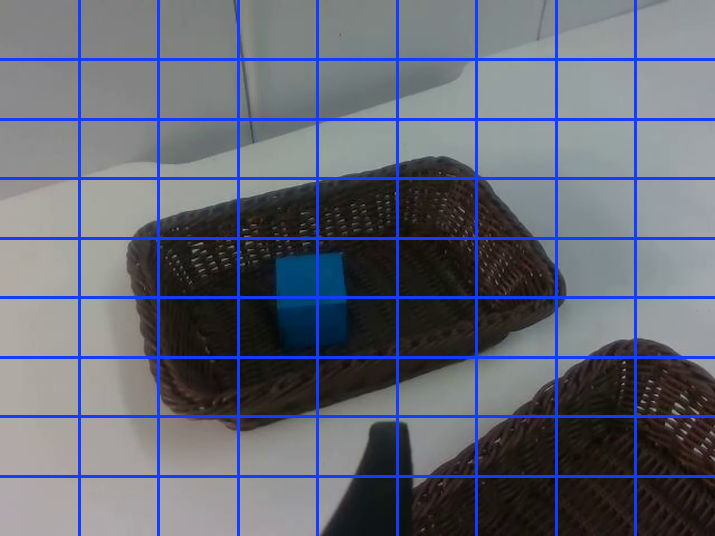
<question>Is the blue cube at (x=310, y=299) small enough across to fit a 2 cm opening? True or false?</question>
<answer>false</answer>
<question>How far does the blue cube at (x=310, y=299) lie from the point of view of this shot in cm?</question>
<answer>approx. 48.0 cm</answer>
